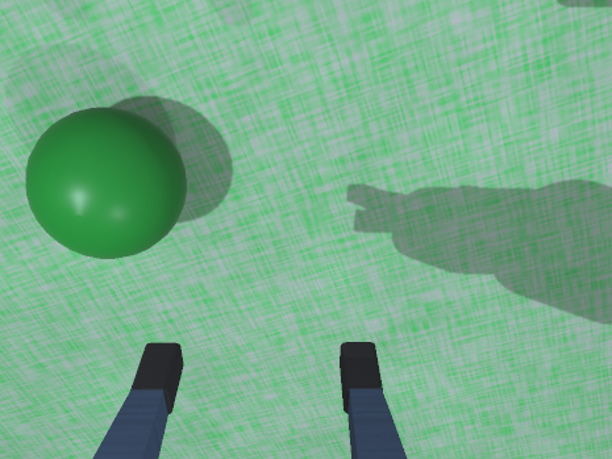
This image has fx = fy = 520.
Question: How much is the distance from the ball at [105, 183] to pixel [238, 142] (cm)? Tell me briefly.
Answer: roughly 7.5 centimeters

Question: How much distance separates the camera from the ball at [105, 183] (cm)? Tell me briefly.
Answer: Maybe 20.2 centimeters.

Question: Find the depth of pixel [417, 151]. (Unit: cm) Answer in a sentence.
Answer: I'd say 25.7 centimeters.

Question: Depth comparison between pixel [577, 270] and pixel [592, 109]: which is farther? Answer in a sentence.
Answer: I think pixel [577, 270].

